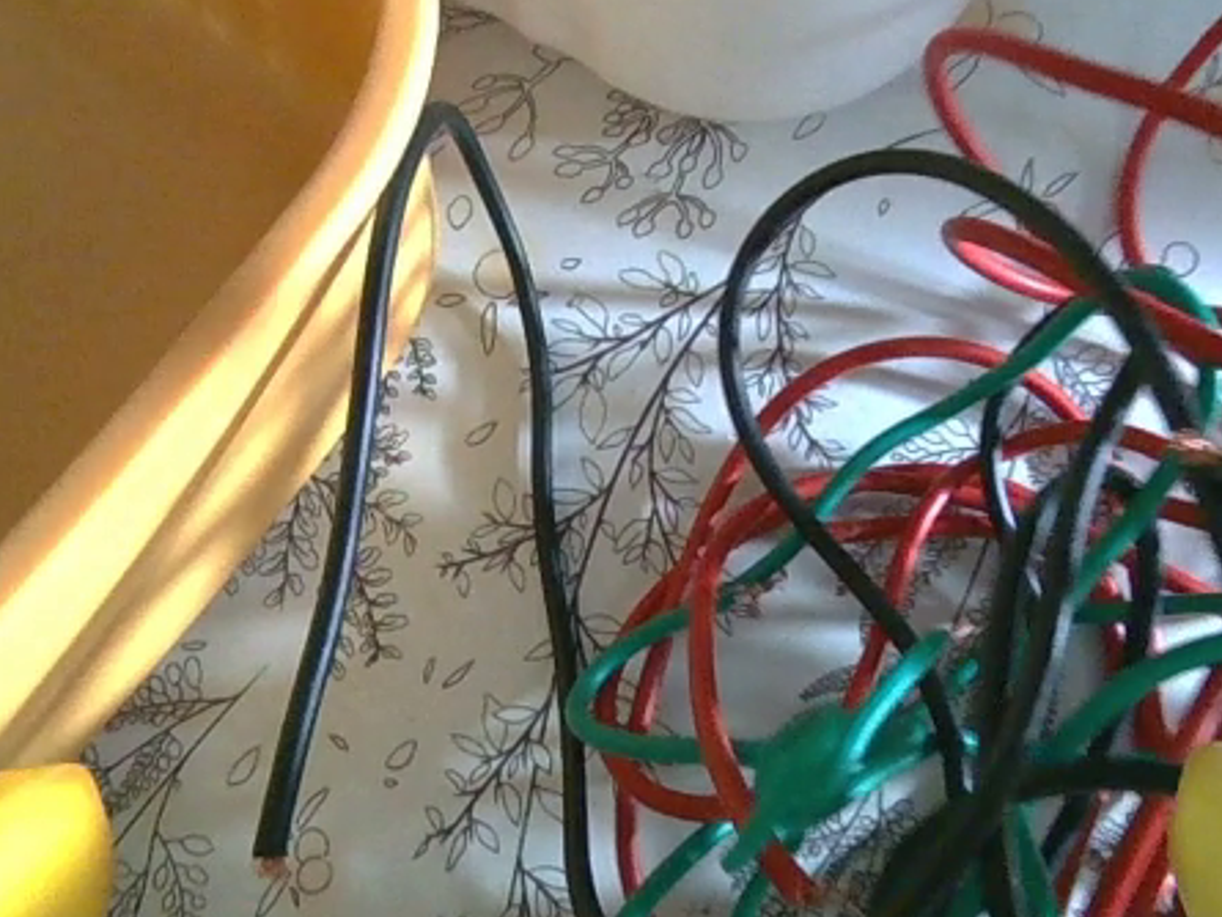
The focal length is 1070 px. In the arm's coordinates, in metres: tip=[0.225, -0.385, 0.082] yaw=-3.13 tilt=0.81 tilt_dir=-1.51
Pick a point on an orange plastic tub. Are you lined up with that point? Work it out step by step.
Orange plastic tub: pixel (86, 20)
Spot straight below the gripper: (654, 812)
Offset right in the image: about -0.100 m
Offset up in the image: about 0.136 m
Image right, in the arm's axes = (cos(yaw), sin(yaw)) = (cos(-3.13), sin(-3.13)) = (-1.000, -0.012)
Image up, in the arm's axes = (-sin(yaw), cos(yaw)) = (0.012, -1.000)
Move = offset right * image right + offset up * image up = -0.100 * (-1.000, -0.012) + 0.136 * (0.012, -1.000) = (0.102, -0.135) m
New position = tip + move = (0.225, -0.385) + (0.102, -0.135) = (0.327, -0.520) m
Length of the move = sqrt(0.102^2 + (-0.135)^2) = 0.169 m
Lined up (within 0.02 m)? 0.169 >= 0.02, so no
